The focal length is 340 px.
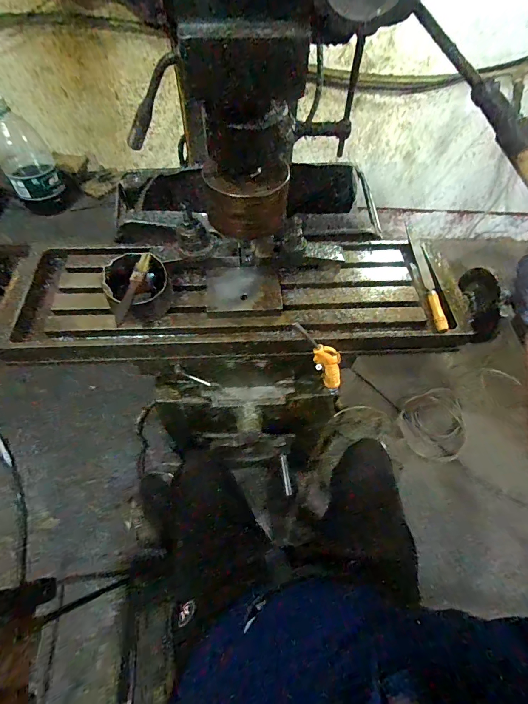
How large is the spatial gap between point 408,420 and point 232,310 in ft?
3.733

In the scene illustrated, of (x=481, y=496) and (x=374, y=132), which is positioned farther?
(x=374, y=132)

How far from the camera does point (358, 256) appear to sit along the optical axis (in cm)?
69.0

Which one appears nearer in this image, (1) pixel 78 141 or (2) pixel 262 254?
(2) pixel 262 254

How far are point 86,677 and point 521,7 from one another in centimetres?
277.0

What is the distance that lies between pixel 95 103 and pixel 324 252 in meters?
1.449

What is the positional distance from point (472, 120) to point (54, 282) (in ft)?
6.011

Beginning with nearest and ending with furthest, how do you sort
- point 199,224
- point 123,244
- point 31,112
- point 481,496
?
point 199,224 < point 123,244 < point 481,496 < point 31,112

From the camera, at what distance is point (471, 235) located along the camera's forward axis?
2.013 meters

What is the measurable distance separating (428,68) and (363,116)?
27.0 centimetres

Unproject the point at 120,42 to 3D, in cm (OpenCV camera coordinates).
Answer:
(-53.0, -114.1, 125.4)

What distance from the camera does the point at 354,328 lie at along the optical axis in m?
0.592

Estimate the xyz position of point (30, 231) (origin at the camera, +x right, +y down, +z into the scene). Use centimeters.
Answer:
(-91.9, -47.5, 134.2)

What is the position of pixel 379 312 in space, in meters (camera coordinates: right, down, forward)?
(0.207, -0.071, 0.609)

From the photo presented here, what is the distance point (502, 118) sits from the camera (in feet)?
0.986

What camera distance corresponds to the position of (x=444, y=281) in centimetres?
65.9

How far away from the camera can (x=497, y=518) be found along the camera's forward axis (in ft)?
3.953

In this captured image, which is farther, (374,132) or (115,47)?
(374,132)

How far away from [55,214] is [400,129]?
5.040 feet

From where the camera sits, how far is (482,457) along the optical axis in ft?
4.367

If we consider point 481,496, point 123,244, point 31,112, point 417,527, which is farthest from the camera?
point 31,112

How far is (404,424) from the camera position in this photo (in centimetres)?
140.6

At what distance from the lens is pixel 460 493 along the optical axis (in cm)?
128.0
